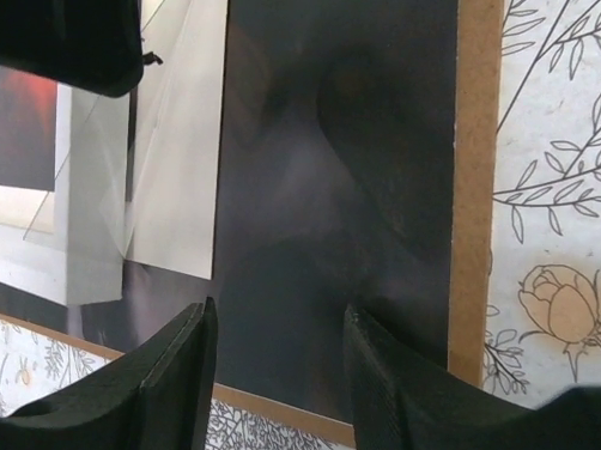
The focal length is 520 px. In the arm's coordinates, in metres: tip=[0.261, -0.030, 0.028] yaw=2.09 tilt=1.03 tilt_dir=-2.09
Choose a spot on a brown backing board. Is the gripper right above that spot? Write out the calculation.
Brown backing board: at (468, 227)
Spot straight below the gripper: (313, 302)
Offset right in the image ≈ 0.048 m
Offset up in the image ≈ 0.024 m
Image right, in the arm's axes = (cos(yaw), sin(yaw)) = (cos(2.09), sin(2.09)) = (-0.496, 0.868)
Image up, in the arm's axes = (-sin(yaw), cos(yaw)) = (-0.868, -0.496)
Move = offset right · image right + offset up · image up = 0.048 · (-0.496, 0.868) + 0.024 · (-0.868, -0.496) = (-0.045, 0.030) m
New position = tip + move = (0.261, -0.030) + (-0.045, 0.030) = (0.216, 0.000) m
Distance to move = √((-0.045)² + 0.030²) = 0.054 m
Lined up (within 0.02 m)? 0.054 ≥ 0.02, so no
